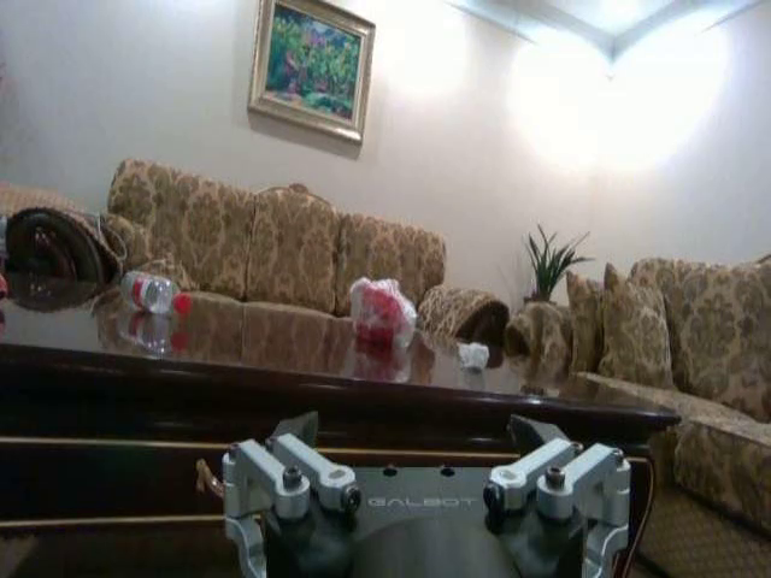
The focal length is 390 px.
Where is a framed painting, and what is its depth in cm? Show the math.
Location: (310, 62)
Endpoints: (253, 62), (369, 76)
Apparent size = √((369 - 253)² + (76 - 62)²) = 117 px
True size ≈ 79.5 cm
Distance from the camera = focal length × true size / apparent size = 390 × 79.5 / 117 = 265.0 cm
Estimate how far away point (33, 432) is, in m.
0.57
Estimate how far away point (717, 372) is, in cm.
174.5
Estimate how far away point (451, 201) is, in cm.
312.9
